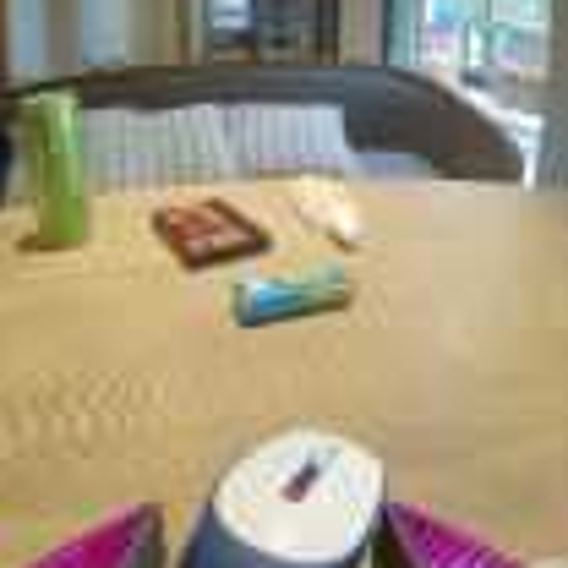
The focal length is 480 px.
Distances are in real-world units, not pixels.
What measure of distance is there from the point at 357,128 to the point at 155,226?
3.825 ft

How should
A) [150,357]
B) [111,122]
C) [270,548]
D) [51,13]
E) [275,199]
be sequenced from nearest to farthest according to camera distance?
[270,548], [150,357], [275,199], [111,122], [51,13]

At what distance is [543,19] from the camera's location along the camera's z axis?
4.365 ft

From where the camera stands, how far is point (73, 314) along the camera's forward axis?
33.7 centimetres

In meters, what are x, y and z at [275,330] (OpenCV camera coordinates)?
(-0.005, 0.031, 0.326)

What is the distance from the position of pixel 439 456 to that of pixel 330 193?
33.7 centimetres

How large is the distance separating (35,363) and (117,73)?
4.399 feet

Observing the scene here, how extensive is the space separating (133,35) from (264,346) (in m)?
2.763

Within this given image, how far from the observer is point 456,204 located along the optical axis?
56.9 centimetres

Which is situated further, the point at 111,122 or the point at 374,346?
the point at 111,122

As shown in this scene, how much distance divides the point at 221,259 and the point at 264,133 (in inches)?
37.48

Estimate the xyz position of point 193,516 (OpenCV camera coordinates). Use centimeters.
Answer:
(-4.0, 10.5, 19.6)

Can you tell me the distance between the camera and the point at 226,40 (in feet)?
7.767

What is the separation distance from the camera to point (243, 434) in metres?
0.242

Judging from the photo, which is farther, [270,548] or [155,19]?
[155,19]

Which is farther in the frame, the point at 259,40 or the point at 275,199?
the point at 259,40

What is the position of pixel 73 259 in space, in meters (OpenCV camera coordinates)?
(-0.194, -0.026, 0.414)

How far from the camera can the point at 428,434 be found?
0.799 feet

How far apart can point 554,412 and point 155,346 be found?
0.261m

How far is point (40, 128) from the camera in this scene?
0.373 meters

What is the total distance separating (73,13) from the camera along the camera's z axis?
222.3 centimetres

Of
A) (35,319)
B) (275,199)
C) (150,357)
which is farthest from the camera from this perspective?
(275,199)

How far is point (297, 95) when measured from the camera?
142.7 cm
